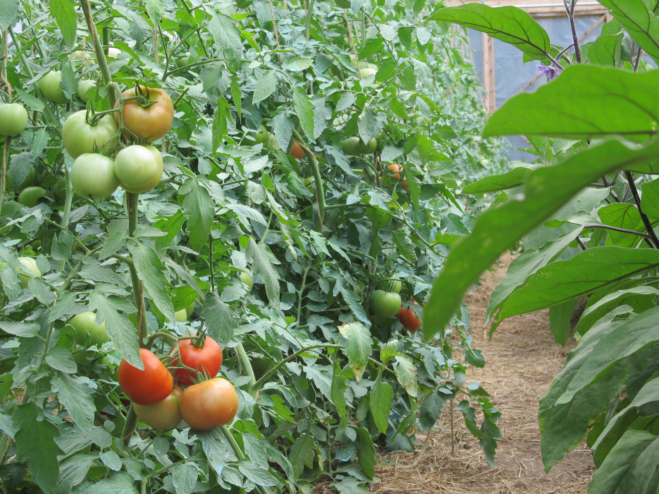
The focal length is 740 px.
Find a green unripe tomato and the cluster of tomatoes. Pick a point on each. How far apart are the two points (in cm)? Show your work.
Green unripe tomato: pixel (88, 134), depth ~ 89.5 cm
Cluster of tomatoes: pixel (173, 396), depth ~ 95.5 cm
Gap in the image plane ~ 34.1 cm
Depth gap = 95.5 - 89.5 = 6.0 cm
Distance = sqrt(gap in the image plane**2 + depth gap**2) = sqrt(34.1**2 + 6.0**2) = 34.6 cm
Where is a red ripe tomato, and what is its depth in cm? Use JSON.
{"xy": [148, 116], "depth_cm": 90.7}
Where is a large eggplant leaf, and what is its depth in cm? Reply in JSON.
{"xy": [501, 25], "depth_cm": 111.5}
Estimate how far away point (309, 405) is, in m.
1.591
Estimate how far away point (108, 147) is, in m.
0.903
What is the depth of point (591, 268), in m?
0.991
